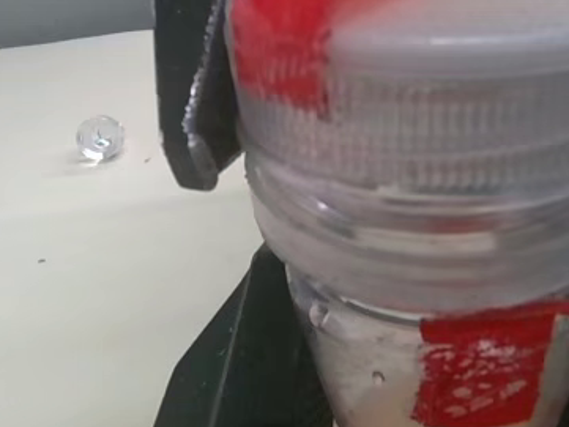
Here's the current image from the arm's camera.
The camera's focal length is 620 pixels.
<question>What's the camera's distance to the surface at (322, 306)?</question>
<answer>6.1 cm</answer>
<question>What's the camera's distance to the surface at (565, 339)?</question>
<answer>5.5 cm</answer>
<question>What's the camera's distance to the surface at (145, 152)?</question>
<answer>42.2 cm</answer>
<question>What's the camera's distance to the surface at (265, 355)?</question>
<answer>6.3 cm</answer>
<question>What's the camera's distance to the surface at (360, 424)?</question>
<answer>6.5 cm</answer>
